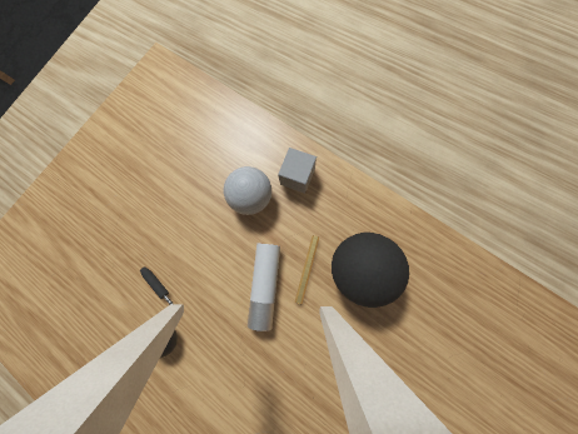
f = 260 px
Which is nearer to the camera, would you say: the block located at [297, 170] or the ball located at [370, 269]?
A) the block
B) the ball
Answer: B) the ball
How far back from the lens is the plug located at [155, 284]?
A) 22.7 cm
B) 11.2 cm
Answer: A) 22.7 cm
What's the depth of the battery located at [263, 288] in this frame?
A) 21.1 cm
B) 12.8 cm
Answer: A) 21.1 cm
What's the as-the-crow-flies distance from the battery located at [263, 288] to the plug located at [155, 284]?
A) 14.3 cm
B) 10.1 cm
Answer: B) 10.1 cm
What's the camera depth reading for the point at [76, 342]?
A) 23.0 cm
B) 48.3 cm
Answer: A) 23.0 cm
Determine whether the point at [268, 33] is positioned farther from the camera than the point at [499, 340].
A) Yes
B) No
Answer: A) Yes
